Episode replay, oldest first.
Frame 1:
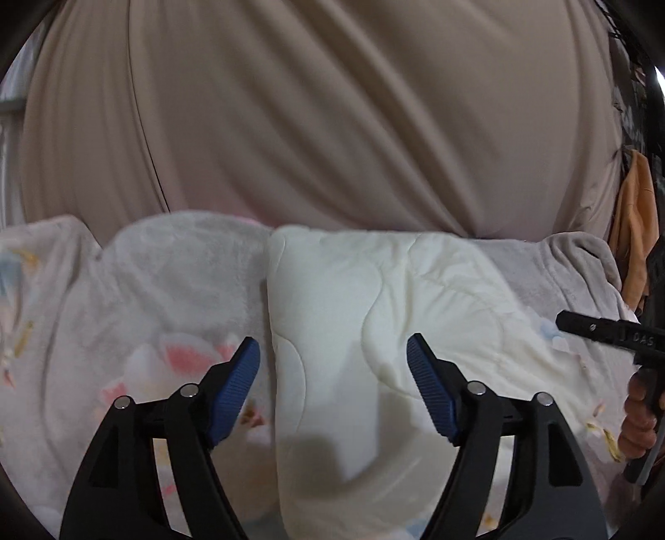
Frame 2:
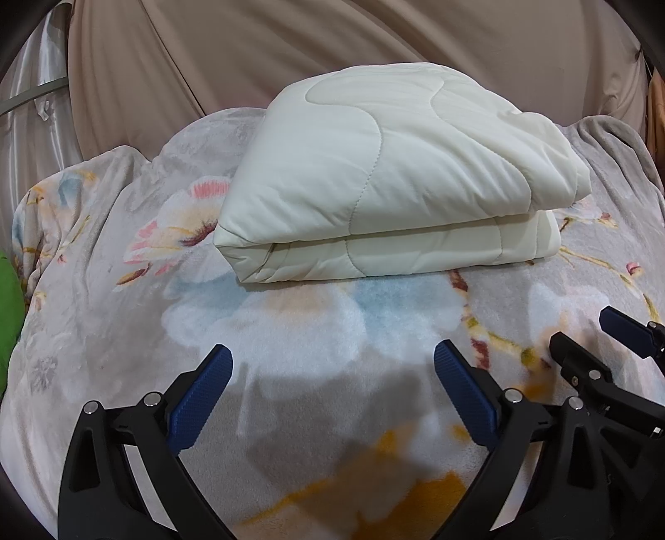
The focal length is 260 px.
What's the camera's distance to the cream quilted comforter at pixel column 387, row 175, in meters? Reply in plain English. Estimated at 0.115 m.
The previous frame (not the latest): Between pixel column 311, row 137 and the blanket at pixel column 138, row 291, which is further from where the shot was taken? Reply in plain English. I'd go with pixel column 311, row 137.
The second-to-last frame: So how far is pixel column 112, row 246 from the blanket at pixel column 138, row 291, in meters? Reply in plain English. I get 0.134 m.
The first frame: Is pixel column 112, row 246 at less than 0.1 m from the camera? no
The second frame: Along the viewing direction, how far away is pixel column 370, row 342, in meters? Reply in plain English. The camera is 0.141 m from pixel column 370, row 342.
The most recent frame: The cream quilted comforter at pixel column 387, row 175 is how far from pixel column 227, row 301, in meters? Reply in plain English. approx 0.137 m
